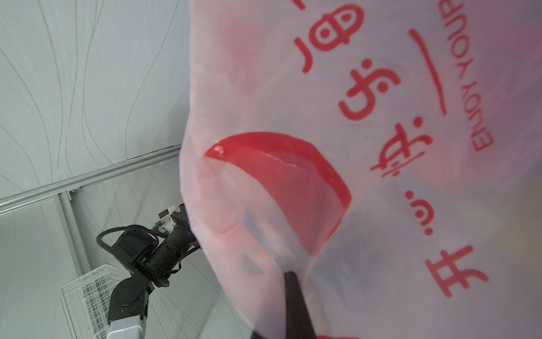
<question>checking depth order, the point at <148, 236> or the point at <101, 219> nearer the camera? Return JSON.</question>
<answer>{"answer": "point at <148, 236>"}</answer>
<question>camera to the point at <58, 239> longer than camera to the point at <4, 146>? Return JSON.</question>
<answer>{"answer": true}</answer>
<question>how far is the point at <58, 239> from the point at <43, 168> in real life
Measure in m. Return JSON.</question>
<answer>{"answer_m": 0.195}</answer>
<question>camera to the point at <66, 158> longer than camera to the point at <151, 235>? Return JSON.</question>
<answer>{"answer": true}</answer>
